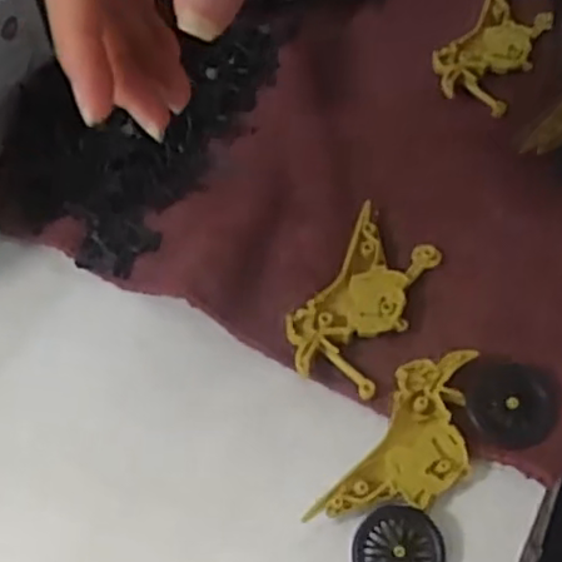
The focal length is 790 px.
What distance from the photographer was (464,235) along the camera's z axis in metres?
0.412

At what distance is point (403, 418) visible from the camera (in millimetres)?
348

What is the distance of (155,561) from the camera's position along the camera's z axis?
336 millimetres

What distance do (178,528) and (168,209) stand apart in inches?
6.89

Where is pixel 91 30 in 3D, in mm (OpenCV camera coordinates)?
(-54, -71, 241)

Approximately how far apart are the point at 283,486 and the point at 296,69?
254mm

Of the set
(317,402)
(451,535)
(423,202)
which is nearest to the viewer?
(451,535)

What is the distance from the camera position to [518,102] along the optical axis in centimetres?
45.6

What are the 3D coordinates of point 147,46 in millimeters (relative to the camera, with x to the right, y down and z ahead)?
(-44, -77, 281)

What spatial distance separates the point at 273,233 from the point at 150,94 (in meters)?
0.157

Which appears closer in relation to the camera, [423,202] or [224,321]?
[224,321]

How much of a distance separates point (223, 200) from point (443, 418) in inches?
6.77

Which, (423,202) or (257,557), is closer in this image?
(257,557)

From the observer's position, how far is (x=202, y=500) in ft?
1.149

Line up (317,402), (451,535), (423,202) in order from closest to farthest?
(451,535) < (317,402) < (423,202)

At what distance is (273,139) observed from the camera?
1.512ft

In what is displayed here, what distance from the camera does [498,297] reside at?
1.292 ft

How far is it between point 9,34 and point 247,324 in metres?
0.200

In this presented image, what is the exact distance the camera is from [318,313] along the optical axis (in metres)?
0.381

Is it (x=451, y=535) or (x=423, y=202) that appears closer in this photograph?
(x=451, y=535)

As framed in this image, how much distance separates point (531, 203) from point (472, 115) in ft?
0.215

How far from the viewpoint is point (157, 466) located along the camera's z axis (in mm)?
360

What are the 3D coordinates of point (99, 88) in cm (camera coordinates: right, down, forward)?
(-5.3, -5.6, 24.6)
